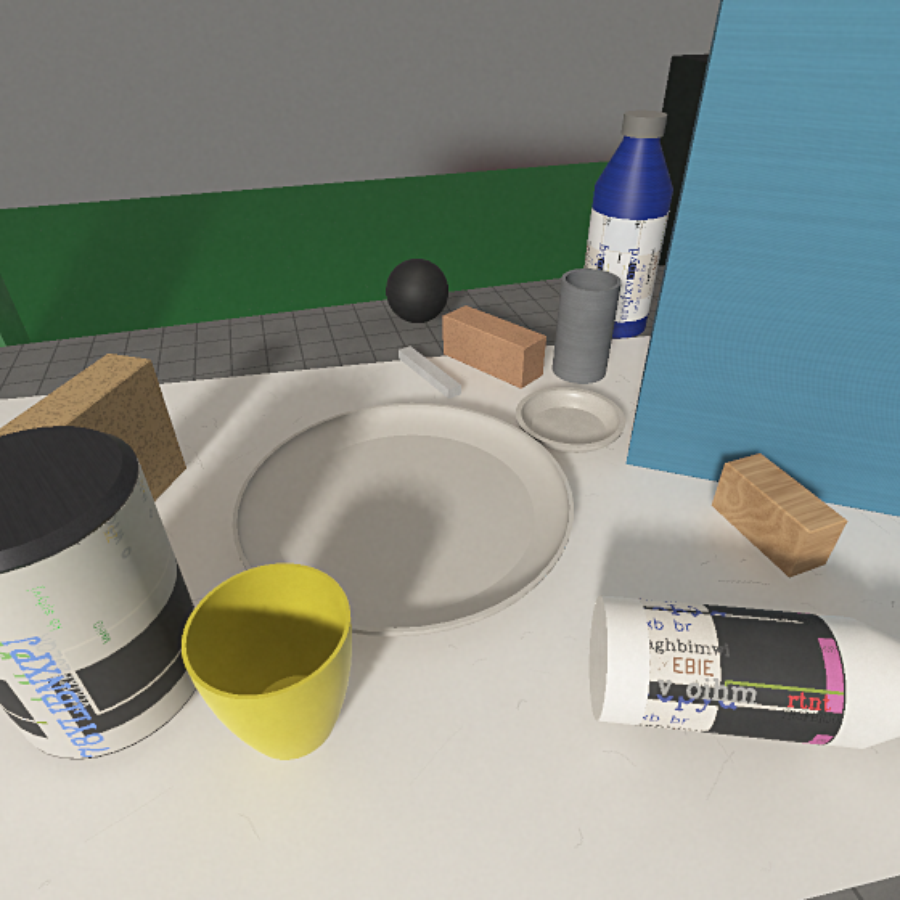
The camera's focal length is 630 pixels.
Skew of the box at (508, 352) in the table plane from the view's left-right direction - 43°
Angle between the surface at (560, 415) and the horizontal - 1°
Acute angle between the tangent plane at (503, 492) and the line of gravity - 90°
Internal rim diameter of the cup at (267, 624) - 55 mm
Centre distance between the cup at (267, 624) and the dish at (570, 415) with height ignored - 247 mm
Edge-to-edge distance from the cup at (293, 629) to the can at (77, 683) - 15 mm
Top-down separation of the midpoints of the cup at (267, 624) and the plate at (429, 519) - 127 mm
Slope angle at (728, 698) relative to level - 61°
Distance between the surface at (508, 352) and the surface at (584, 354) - 54 mm
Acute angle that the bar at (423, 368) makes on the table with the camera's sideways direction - 56°
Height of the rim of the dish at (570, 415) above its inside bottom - 9 mm
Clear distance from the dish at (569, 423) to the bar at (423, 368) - 49 mm
